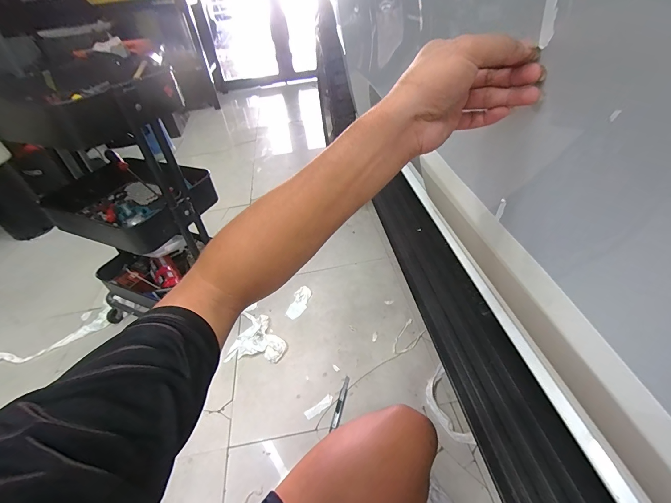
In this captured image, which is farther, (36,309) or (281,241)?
(36,309)

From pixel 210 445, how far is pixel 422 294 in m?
0.690

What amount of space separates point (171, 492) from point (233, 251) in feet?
2.718

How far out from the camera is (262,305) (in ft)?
4.025

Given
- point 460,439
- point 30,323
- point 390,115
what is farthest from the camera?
point 30,323

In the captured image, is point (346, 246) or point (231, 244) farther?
point (346, 246)

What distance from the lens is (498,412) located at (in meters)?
0.491

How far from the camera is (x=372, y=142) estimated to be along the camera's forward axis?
0.269m

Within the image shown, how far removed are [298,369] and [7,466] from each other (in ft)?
2.909

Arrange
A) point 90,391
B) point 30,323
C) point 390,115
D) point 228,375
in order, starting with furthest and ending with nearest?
point 30,323
point 228,375
point 390,115
point 90,391

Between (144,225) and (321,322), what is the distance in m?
0.624

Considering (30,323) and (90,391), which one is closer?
(90,391)

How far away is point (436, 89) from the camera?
0.247m

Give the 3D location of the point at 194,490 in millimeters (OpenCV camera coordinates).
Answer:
(-344, 584, 780)

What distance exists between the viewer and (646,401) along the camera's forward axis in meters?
0.238

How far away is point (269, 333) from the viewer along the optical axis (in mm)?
1105

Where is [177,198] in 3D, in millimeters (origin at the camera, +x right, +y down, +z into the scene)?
(-417, -141, 846)

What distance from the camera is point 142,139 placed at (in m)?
0.759

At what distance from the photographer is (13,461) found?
153 millimetres

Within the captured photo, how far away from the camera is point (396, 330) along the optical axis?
3.510ft

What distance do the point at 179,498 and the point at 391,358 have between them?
651 mm

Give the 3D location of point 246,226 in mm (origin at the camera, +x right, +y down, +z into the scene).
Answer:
(-83, -23, 299)

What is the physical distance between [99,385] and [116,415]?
2.2 cm
